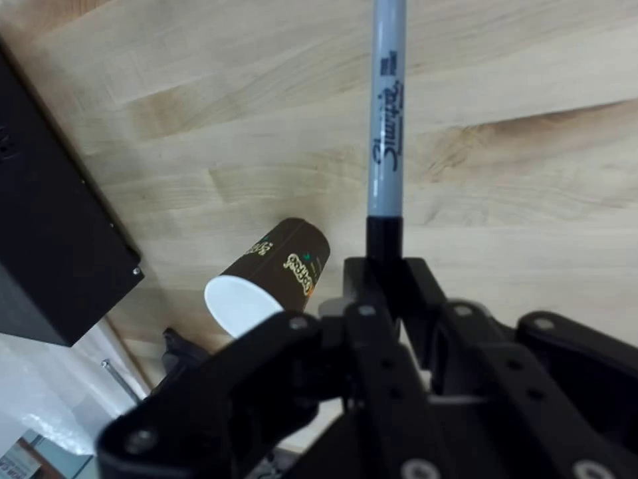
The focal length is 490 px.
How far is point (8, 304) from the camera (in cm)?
58.2
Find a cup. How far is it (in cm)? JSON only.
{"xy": [265, 285], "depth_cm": 39.6}
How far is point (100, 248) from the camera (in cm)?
60.8
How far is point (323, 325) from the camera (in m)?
0.128
